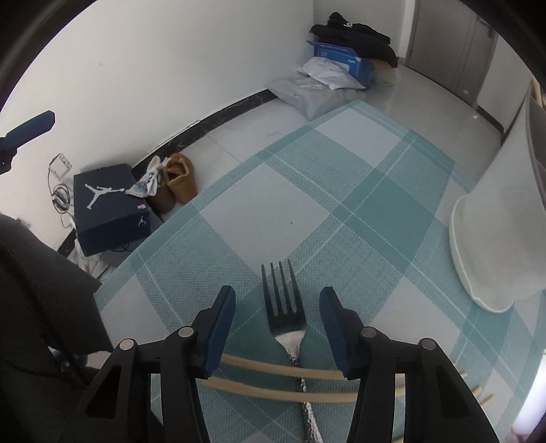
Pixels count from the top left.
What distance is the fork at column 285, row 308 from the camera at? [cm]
12.4

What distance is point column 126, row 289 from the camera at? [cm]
13.1

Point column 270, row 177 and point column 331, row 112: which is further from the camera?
point column 331, row 112

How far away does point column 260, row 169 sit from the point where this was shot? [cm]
17.2

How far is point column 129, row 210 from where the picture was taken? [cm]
50.1

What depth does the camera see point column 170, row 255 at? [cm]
14.2

